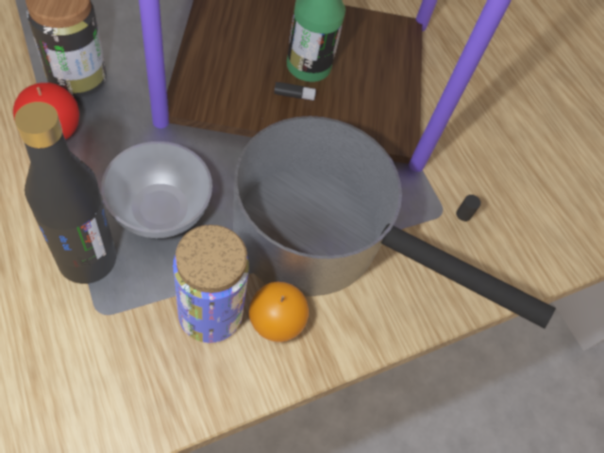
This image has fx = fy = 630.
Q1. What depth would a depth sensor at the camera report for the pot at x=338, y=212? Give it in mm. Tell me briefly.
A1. It's 730 millimetres away.

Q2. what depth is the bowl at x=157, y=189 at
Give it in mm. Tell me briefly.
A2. Close to 713 millimetres.

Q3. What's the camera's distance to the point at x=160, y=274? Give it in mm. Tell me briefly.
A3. Approximately 668 millimetres.

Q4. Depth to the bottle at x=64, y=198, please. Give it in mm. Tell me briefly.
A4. I'd estimate 523 millimetres.

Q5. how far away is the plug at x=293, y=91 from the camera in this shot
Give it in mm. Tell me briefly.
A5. It's about 784 millimetres away.

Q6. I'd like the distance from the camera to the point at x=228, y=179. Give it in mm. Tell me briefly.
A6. Depth: 737 millimetres.

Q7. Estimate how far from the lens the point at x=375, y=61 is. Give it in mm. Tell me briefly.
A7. About 842 millimetres.

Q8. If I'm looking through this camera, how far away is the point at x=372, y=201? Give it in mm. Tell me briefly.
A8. Roughly 725 millimetres.

